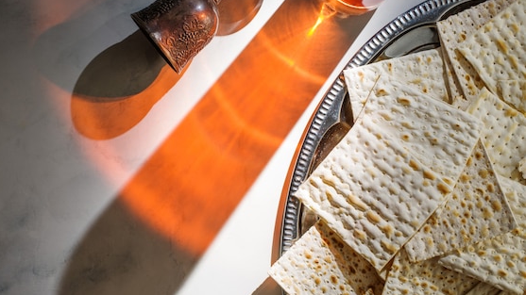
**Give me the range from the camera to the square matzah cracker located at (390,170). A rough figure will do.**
52 cm

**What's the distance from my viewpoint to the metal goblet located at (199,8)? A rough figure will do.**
53 cm

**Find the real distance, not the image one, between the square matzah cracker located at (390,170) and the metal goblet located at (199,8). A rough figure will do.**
20 cm

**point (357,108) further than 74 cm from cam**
No

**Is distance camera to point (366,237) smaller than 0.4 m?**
No

